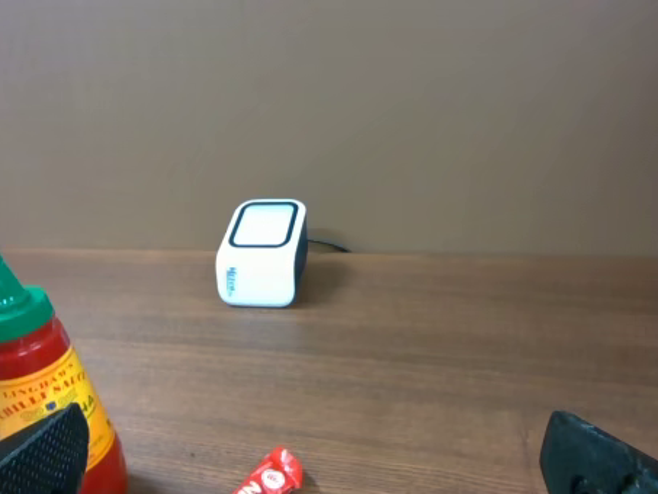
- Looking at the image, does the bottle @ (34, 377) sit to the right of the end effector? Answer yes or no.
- no
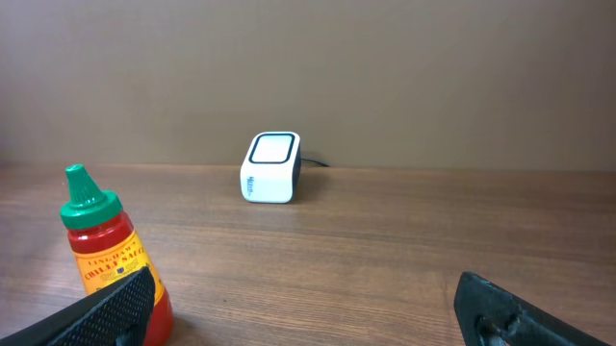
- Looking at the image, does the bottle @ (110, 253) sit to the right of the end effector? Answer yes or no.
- no
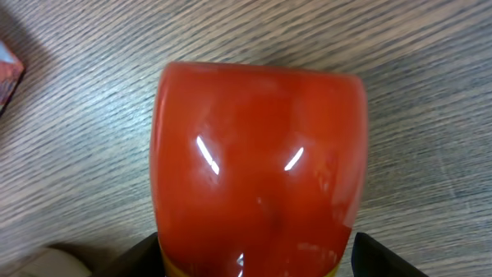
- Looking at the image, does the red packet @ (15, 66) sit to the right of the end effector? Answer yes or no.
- no
